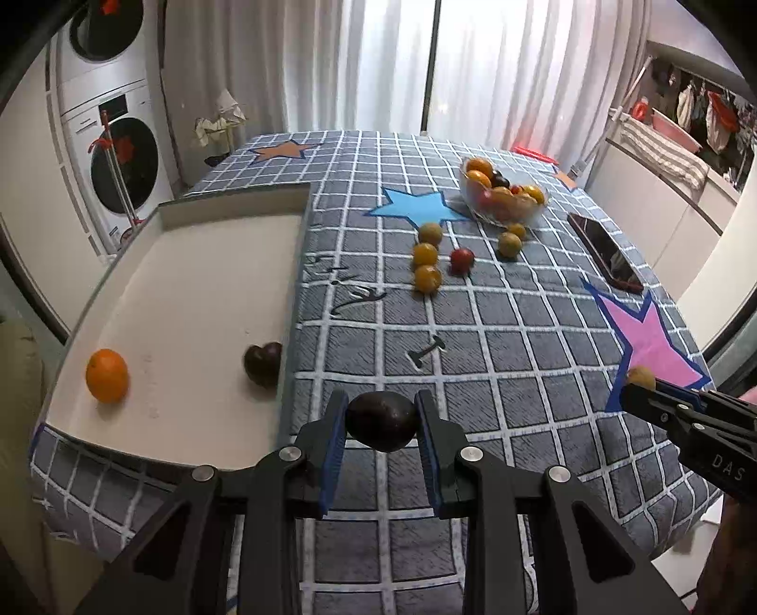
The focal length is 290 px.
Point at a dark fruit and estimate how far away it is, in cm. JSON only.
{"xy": [382, 419], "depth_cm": 10.2}
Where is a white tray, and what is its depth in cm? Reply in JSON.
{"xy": [203, 285], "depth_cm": 22.5}
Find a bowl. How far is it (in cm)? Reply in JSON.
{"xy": [514, 208], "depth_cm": 28.5}
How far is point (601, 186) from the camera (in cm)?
134.2
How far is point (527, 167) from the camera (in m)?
0.517
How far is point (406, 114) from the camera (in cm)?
127.6
